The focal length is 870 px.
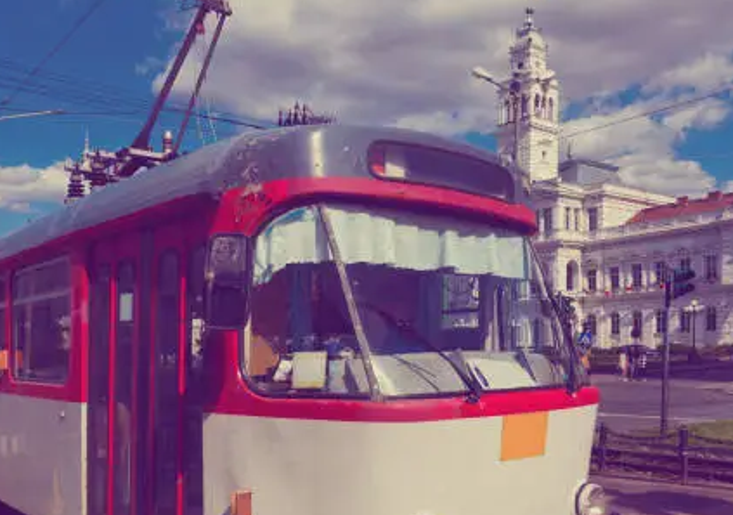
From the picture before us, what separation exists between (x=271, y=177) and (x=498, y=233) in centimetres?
160

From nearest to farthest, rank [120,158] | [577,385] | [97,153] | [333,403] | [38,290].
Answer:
[333,403], [577,385], [38,290], [120,158], [97,153]

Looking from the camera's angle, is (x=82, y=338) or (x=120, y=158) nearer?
(x=82, y=338)

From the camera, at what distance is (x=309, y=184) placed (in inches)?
185

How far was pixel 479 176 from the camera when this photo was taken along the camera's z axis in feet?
17.8

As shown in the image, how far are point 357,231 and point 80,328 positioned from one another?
2.47 m

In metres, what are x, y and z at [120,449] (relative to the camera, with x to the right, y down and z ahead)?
(-1.57, 1.23, 5.61)

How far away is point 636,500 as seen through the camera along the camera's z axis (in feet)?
38.9

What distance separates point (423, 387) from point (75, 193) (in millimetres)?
10022

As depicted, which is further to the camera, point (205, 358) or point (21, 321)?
point (21, 321)

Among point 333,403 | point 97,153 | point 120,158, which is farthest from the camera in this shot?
point 97,153

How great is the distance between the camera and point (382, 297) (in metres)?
4.76

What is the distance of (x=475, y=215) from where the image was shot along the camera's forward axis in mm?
5370

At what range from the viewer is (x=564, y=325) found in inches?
225

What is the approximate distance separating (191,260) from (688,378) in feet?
144

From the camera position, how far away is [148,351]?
5.39m

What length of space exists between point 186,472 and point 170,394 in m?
0.48

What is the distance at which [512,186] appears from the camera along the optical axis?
5662mm

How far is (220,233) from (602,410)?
23.7 metres

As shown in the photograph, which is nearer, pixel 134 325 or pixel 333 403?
pixel 333 403

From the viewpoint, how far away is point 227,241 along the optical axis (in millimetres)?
4404

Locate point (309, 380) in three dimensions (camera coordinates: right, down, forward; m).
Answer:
(-0.29, 0.63, 4.46)

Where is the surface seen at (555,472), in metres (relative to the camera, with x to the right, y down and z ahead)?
(1.12, 1.27, 5.12)
